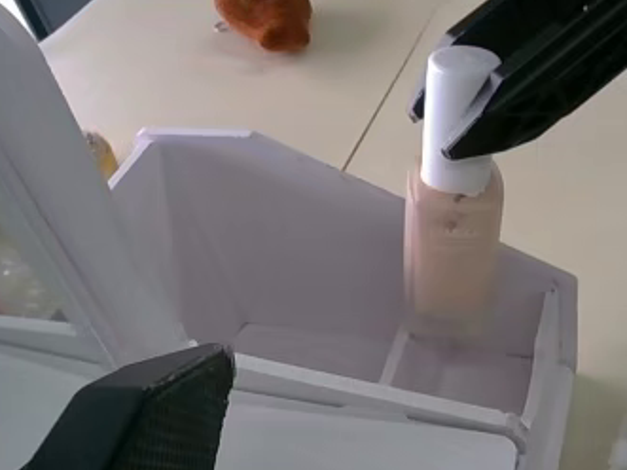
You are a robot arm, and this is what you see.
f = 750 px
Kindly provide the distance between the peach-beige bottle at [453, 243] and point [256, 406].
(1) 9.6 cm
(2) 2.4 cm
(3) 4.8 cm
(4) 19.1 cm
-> 1
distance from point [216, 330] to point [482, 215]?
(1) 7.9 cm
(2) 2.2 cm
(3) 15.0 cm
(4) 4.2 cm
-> 3
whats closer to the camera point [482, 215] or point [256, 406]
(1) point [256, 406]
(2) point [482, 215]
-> 1
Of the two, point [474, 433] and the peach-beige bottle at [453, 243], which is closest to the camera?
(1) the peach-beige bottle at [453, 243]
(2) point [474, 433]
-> 2
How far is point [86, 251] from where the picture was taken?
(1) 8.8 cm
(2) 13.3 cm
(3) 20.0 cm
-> 3
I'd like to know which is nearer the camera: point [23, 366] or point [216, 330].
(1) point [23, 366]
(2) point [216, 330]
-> 1
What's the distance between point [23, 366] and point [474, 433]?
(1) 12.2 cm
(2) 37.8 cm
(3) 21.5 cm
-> 1
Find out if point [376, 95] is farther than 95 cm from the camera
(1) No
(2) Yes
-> 1
